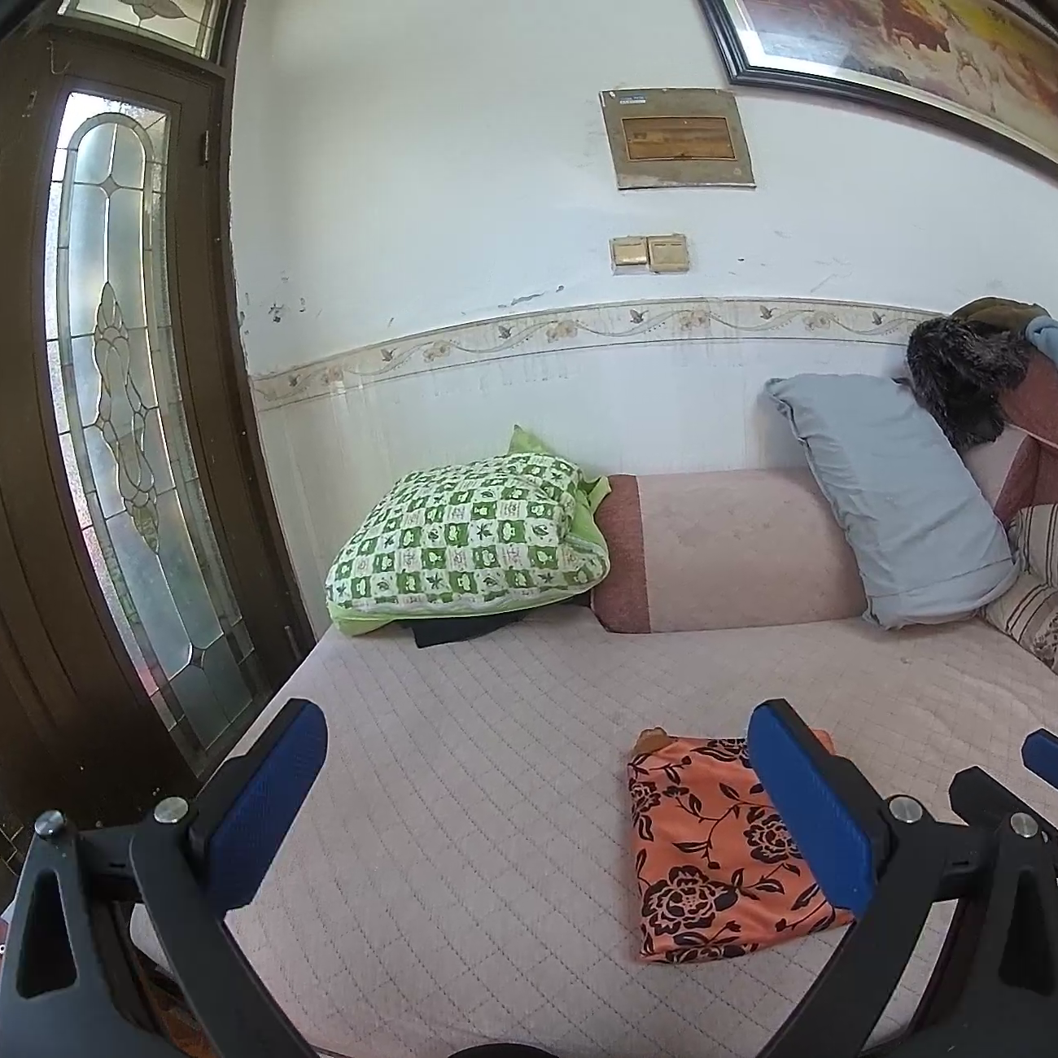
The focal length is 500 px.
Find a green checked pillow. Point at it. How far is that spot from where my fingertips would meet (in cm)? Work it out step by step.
Where the fingertips would meet: pixel (531, 688), depth ≈ 13.1 cm
Green checked pillow: pixel (501, 534), depth ≈ 78.1 cm
Forward = object depth - fingertip depth = 78.1 - 13.1 = 65.0 cm
Right of the fingertips ≈ -4.8 cm
Down from the fingertips ≈ -7.3 cm
Straight-line distance = √(forward² + right² + down²) = √(65.0² + (-4.8)² + (-7.3)²) = 65.6 cm
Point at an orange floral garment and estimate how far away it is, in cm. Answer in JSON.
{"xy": [727, 887], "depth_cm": 36.5}
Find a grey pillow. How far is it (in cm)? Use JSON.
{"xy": [931, 548], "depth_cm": 67.5}
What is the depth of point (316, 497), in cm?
125.2
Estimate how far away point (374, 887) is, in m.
0.456
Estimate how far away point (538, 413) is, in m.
1.089
